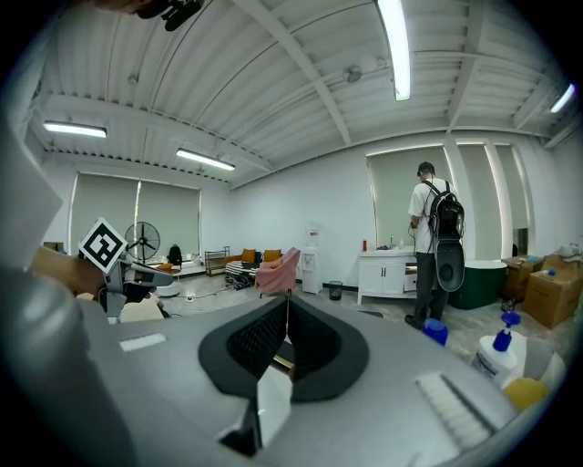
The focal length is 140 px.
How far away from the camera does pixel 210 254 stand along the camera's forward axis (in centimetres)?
346.4

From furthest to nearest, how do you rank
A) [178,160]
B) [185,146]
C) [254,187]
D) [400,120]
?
[254,187] > [178,160] > [185,146] > [400,120]

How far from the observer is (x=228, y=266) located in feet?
10.407

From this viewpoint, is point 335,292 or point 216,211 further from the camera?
point 216,211

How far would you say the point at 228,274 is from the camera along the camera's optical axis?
3178 mm

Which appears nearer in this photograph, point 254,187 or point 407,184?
point 407,184

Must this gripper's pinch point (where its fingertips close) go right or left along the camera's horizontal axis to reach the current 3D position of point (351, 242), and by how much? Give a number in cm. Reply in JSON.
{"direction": "right", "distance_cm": 106.4}

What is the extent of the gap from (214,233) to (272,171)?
237.6 cm

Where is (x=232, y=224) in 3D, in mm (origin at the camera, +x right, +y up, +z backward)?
(-1751, 146, -4049)

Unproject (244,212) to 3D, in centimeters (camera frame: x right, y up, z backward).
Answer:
(-127.8, 49.4, -377.0)

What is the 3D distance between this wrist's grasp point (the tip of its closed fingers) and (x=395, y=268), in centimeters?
200.6

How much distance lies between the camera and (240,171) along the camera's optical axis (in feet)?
10.914

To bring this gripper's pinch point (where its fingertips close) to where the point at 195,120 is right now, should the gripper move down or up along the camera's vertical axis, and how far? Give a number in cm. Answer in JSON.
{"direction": "up", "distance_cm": 164.5}

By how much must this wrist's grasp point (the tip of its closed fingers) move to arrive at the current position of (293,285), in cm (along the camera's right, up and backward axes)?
(6.5, -79.9, -189.2)

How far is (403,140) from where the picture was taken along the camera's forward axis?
1.757 m

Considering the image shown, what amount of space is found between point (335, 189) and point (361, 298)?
1.883 meters

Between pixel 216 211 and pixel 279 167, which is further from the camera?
pixel 216 211

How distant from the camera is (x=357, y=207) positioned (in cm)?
222.3

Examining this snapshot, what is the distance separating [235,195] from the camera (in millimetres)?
4049

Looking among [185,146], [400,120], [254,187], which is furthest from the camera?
[254,187]

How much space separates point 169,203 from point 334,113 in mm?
3957

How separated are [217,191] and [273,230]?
7.206 feet

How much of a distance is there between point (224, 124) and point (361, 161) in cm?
236.3

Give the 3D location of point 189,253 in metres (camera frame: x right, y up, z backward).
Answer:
(-2.678, -0.625, -3.168)

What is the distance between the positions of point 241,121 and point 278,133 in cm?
63.0

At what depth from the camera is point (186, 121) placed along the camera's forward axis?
4.660 ft

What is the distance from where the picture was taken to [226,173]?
3.377 m
